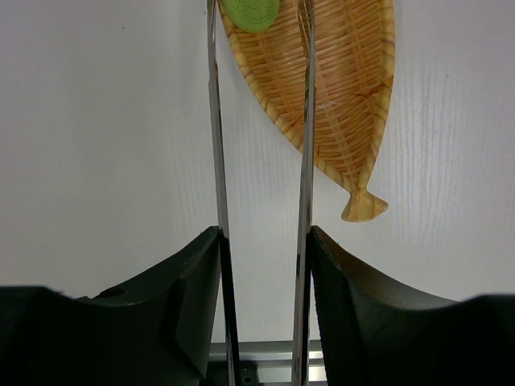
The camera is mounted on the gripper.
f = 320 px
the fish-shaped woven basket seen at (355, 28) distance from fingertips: 15.8 cm.
